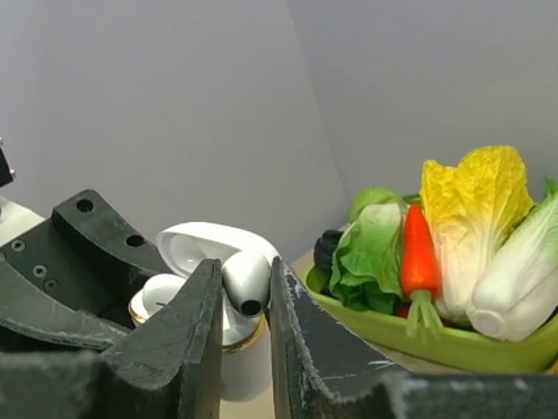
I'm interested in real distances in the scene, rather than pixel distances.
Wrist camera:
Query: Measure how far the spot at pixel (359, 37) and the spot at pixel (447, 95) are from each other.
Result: Roughly 17.7 centimetres.
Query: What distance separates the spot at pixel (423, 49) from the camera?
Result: Roughly 76.5 centimetres.
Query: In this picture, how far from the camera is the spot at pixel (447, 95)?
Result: Roughly 77.3 centimetres.
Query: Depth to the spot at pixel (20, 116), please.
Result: Roughly 69.0 centimetres.
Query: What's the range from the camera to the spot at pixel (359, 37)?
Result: Roughly 84.5 centimetres.
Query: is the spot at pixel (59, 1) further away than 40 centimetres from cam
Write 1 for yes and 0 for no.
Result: 1
